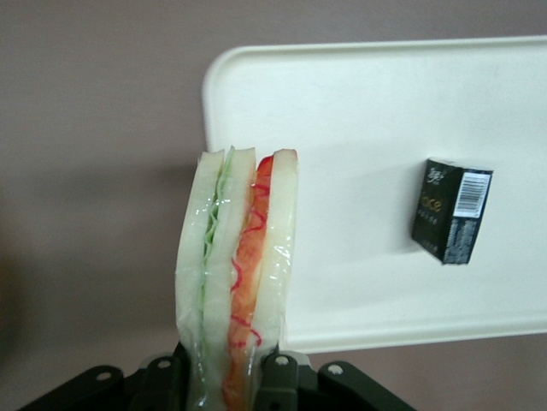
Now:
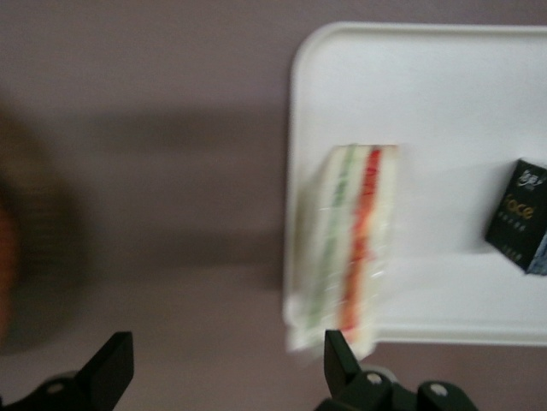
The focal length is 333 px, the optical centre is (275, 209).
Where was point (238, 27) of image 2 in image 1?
[148, 57]
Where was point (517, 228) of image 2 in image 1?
[431, 221]
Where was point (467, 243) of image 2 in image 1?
[395, 243]
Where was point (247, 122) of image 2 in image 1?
[167, 145]
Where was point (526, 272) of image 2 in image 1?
[443, 263]
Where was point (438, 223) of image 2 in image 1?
[364, 227]
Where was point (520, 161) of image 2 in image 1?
[428, 160]
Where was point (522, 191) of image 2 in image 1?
[431, 187]
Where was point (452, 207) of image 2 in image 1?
[375, 210]
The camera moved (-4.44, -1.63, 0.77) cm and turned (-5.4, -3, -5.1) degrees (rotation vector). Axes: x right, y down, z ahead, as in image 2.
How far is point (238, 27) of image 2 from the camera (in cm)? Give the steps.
In image 1: (148, 57)
Lens distortion: small
Without the rotation = (148, 57) rotated by (5.4, 3, 5.1) degrees = (177, 10)
Shift in x = 177 - 238 = -61 px
Pixels from centre = 177 - 275 = -98 px
Depth = (focal length · move right - pixels from centre · move ahead) / shift = (333 · (-4.44) - (-98) · 0.77) / (-61) = (-1478.52 - (-75.46)) / (-61) = -1403.06 / (-61) = 23.0 cm
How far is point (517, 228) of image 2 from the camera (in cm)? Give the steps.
In image 1: (431, 221)
Lens distortion: small
Without the rotation = (431, 221) rotated by (5.4, 3, 5.1) degrees = (452, 205)
Shift in x = 452 - 517 = -65 px
Pixels from centre = 452 - 275 = 177 px
Depth = (focal length · move right - pixels from centre · move ahead) / shift = (333 · (-4.44) - 177 · 0.77) / (-65) = (-1478.52 - 136.29) / (-65) = -1614.81 / (-65) = 24.8 cm
